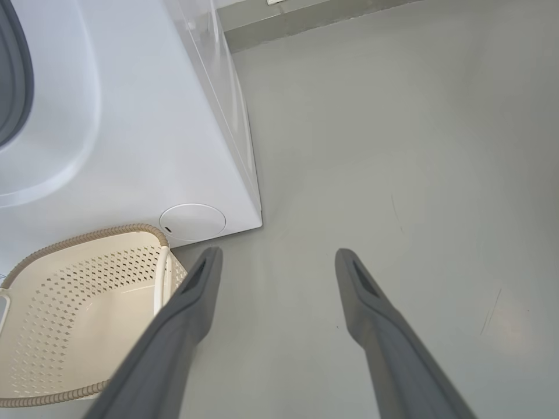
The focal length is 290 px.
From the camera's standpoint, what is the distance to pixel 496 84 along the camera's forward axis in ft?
1.976

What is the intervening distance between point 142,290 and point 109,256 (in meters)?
0.085

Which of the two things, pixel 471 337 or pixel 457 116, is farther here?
pixel 457 116

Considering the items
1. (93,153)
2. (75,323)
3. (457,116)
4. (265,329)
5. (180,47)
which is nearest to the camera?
(180,47)

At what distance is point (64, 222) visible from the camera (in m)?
0.403

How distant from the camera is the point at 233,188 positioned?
16.04 inches

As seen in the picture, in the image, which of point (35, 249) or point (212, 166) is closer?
point (212, 166)

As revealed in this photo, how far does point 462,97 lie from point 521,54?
0.212 metres

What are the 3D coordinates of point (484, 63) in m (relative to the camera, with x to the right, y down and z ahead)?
(0.467, -0.333, 0.651)

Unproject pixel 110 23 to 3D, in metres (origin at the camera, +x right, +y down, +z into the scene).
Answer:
(-0.140, -0.155, 0.228)

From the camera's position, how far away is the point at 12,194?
0.362 metres

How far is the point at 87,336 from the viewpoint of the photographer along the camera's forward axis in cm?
46.2

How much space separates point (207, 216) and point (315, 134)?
31.6cm

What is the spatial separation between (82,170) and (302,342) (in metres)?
0.356

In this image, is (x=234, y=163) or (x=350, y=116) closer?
(x=234, y=163)

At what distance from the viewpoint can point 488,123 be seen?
54.1 centimetres

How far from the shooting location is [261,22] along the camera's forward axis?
2.831 feet

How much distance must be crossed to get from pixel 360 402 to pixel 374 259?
0.608ft

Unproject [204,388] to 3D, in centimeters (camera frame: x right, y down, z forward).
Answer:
(-9.9, 23.7, 37.2)

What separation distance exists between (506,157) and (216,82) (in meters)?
0.486

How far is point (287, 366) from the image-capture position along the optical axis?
0.368 metres

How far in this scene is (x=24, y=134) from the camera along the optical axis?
0.308 metres

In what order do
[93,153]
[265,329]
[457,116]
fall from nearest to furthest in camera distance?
1. [93,153]
2. [265,329]
3. [457,116]
